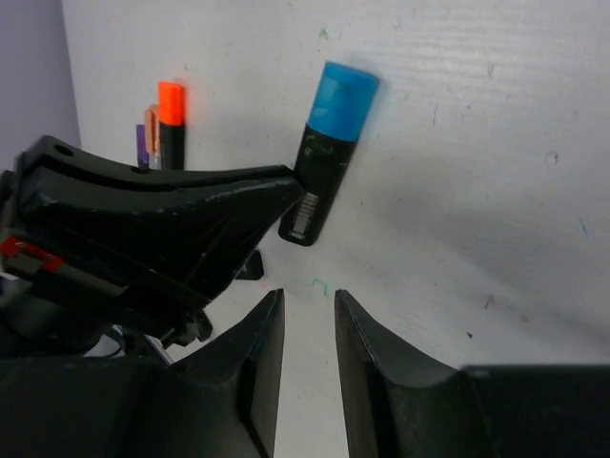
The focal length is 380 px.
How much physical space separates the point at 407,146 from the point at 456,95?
0.031 m

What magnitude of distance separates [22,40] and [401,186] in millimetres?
624

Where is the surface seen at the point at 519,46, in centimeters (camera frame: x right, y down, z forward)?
(7.6, -6.9, 13.6)

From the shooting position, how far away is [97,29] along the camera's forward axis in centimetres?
43.5

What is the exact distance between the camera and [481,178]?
155 millimetres

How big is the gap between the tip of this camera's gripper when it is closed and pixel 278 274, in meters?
0.126

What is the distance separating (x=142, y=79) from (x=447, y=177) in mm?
339

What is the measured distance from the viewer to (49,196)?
5.27 inches

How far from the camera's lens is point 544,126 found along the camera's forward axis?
0.135 m

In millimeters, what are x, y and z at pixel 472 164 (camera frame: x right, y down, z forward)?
(67, -30, 157)

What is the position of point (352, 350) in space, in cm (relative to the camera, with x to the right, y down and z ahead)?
(0.9, 2.8, 9.0)

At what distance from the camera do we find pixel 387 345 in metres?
0.088

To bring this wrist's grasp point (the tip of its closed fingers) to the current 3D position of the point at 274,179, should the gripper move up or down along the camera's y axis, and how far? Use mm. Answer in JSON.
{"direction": "up", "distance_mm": 47}

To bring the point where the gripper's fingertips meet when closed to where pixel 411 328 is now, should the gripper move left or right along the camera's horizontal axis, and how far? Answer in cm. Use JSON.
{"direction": "right", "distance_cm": 5.3}

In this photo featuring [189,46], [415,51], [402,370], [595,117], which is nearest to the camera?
[402,370]

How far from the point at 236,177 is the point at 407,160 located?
86 mm

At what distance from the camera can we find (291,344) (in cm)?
28.1

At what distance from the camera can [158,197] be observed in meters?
0.166

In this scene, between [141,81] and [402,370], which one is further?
[141,81]

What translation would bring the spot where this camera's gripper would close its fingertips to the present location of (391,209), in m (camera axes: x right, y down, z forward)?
(0.041, -0.031, 0.042)

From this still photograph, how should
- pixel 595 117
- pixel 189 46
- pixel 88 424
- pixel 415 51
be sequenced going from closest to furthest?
pixel 88 424
pixel 595 117
pixel 415 51
pixel 189 46

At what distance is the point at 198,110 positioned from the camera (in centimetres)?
30.8

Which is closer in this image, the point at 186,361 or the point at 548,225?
the point at 186,361

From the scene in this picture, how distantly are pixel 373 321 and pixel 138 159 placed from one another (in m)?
0.352

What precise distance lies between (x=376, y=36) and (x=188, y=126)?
204mm

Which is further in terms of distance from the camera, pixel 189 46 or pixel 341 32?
pixel 189 46

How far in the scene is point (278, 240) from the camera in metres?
0.264
